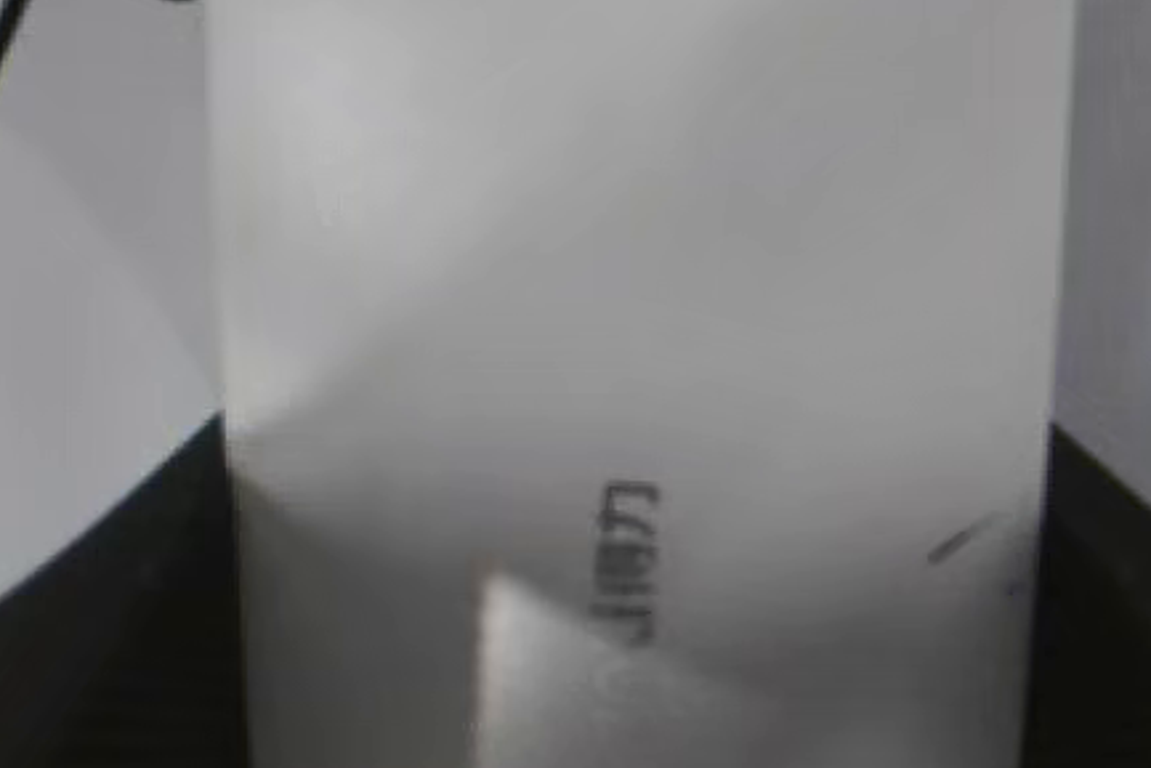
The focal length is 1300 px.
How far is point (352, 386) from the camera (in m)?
0.096
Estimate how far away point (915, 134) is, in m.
0.092
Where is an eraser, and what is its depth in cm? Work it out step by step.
Position in the image: (633, 147)
Edges: (219, 293), (1056, 293)
Size in the image = 1056 - 219 = 837 px
True size ≈ 6.1 cm
Depth = focal length * true size / size in the image = 1300 * 6.1 / 837 = 9.5 cm
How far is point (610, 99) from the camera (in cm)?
9.1
